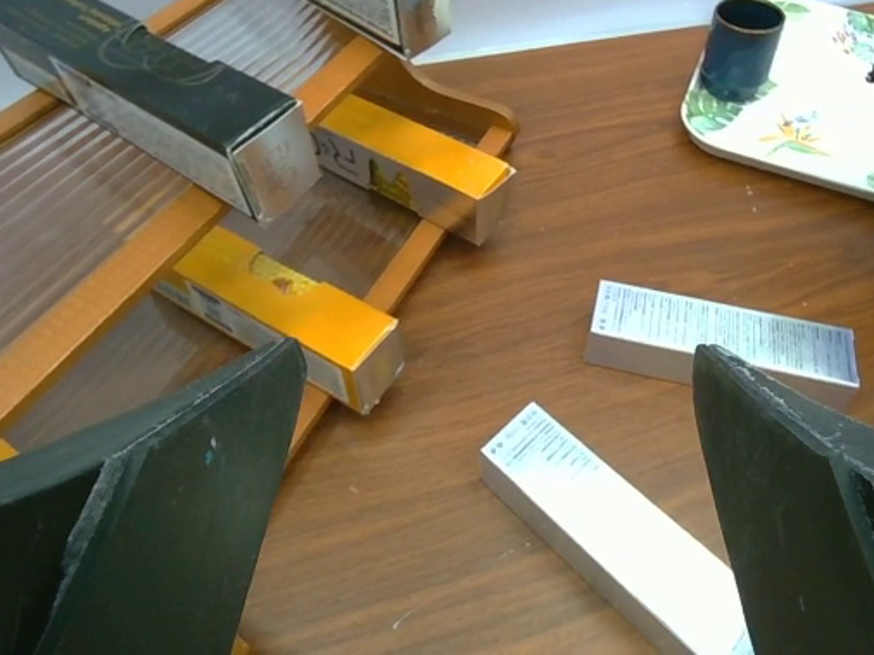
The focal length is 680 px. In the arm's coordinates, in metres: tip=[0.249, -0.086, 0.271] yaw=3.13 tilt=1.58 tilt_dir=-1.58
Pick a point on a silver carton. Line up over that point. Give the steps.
Silver carton: pixel (608, 519)
Spot straight below the gripper: (490, 637)
Error right in the image ~ 0.059 m
Error up in the image ~ 0.048 m
Image right, in the arm's axes = (cos(yaw), sin(yaw)) = (cos(3.13), sin(3.13)) = (-1.000, 0.012)
Image up, in the arm's axes = (-sin(yaw), cos(yaw)) = (-0.012, -1.000)
Move = error right * image right + error up * image up = 0.059 * (-1.000, 0.012) + 0.048 * (-0.012, -1.000) = (-0.060, -0.047) m
Goal = tip + move = (0.249, -0.086) + (-0.060, -0.047) = (0.189, -0.133) m
Length of the move = sqrt((-0.060)**2 + (-0.047)**2) = 0.076 m
Lined up before the move (within 0.02 m)? 0.076 >= 0.02, so no
